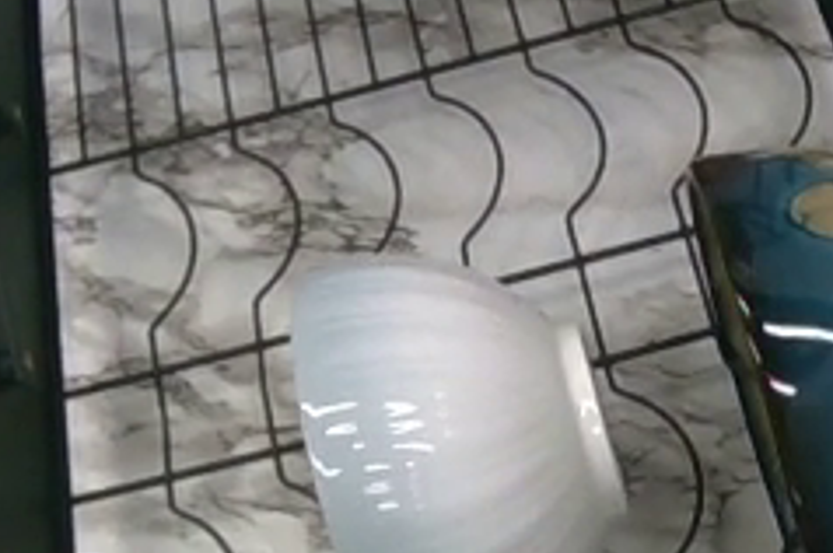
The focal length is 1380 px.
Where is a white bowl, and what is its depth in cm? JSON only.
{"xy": [449, 404], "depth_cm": 31.8}
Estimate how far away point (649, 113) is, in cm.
48.9
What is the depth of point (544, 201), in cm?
47.9
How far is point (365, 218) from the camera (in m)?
0.486
